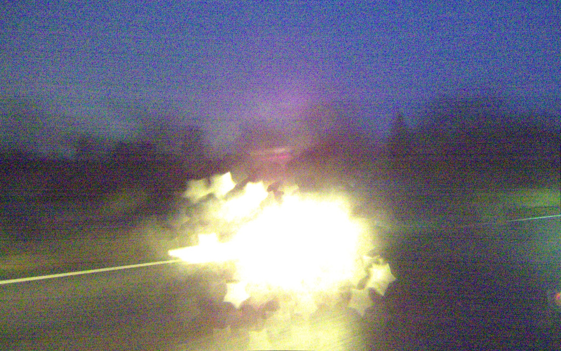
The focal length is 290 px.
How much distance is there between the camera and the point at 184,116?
11347 millimetres

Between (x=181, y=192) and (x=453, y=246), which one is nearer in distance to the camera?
(x=453, y=246)

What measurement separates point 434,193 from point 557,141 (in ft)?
104

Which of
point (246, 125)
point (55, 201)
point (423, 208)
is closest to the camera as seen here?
point (423, 208)

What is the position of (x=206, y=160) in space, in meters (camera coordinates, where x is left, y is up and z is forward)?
(3.65, 0.81, 13.77)

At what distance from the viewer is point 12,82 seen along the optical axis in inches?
378

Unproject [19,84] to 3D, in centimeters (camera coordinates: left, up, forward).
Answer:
(891, 304, 974)

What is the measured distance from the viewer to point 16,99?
974cm

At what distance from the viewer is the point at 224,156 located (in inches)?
484

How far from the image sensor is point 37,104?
9.83 metres

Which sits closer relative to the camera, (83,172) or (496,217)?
(83,172)

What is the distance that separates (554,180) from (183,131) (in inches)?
1256

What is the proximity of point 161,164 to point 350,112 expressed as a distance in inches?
377

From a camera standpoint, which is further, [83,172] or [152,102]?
[152,102]

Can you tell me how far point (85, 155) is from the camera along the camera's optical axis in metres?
9.15

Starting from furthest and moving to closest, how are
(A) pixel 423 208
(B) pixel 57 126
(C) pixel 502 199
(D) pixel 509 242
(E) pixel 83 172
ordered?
(C) pixel 502 199 > (B) pixel 57 126 > (E) pixel 83 172 > (D) pixel 509 242 > (A) pixel 423 208

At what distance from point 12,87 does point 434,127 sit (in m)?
31.2

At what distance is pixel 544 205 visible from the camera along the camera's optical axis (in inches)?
680

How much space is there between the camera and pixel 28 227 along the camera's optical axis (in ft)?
22.5

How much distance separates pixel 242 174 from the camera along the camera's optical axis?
12.2 metres

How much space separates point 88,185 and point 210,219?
4.27 metres

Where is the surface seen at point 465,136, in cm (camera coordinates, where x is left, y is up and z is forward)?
(-1618, 353, 2548)

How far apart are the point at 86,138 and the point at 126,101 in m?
3.22
